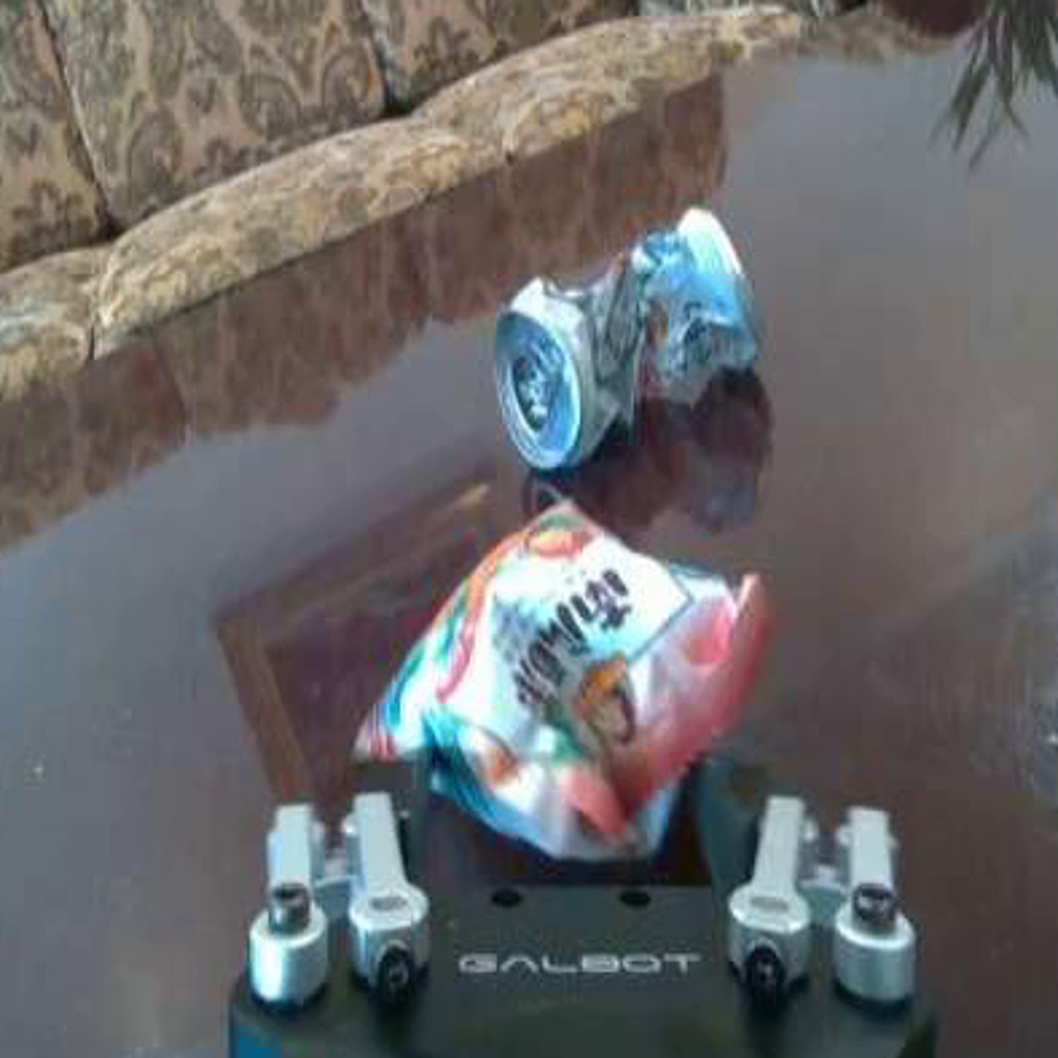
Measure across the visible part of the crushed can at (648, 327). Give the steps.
Actual span: about 11.7 cm
Opposite edges: (499, 402), (747, 278)
Span in the image = sqrt((747 - 499)^2 + (402 - 278)^2) = 277 px
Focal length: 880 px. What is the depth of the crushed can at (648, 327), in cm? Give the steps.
Distance from the camera = focal length * actual span / span in the image = 880 * 11.7 / 277 = 37.2 cm
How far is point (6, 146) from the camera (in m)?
1.42
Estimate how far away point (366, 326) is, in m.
0.60
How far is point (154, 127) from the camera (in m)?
1.49
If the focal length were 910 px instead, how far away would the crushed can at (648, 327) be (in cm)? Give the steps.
Distance from the camera = focal length * actual span / span in the image = 910 * 11.7 / 277 = 38.4 cm
